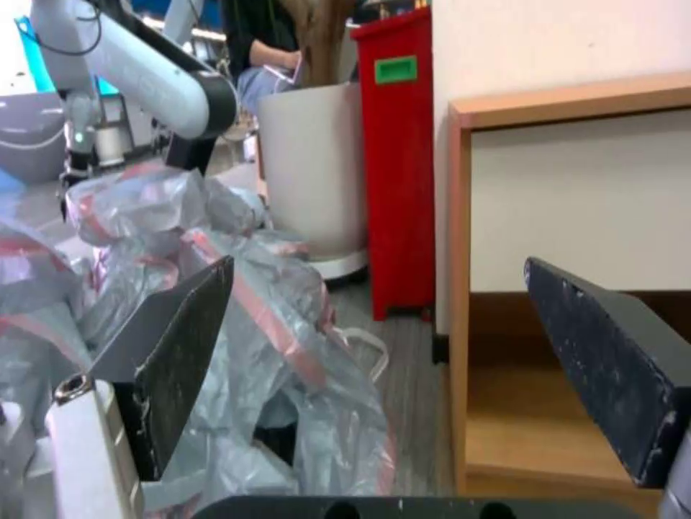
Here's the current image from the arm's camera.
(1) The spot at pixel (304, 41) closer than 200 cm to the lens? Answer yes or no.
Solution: Yes.
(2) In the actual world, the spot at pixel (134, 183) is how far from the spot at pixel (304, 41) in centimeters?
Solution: Roughly 58.9 cm in a straight line.
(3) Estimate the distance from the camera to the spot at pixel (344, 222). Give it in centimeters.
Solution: The camera is 109.3 cm from the spot at pixel (344, 222).
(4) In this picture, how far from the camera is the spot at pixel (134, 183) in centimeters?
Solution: Around 85.1 cm.
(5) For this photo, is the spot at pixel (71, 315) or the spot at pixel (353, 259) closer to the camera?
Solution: The spot at pixel (71, 315) is nearer.
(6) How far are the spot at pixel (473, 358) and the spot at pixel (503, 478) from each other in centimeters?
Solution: 22.0 cm or so.
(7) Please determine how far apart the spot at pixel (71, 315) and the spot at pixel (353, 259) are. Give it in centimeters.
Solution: Around 74.5 cm.
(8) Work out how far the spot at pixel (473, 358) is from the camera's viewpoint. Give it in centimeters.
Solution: Roughly 71.0 cm.
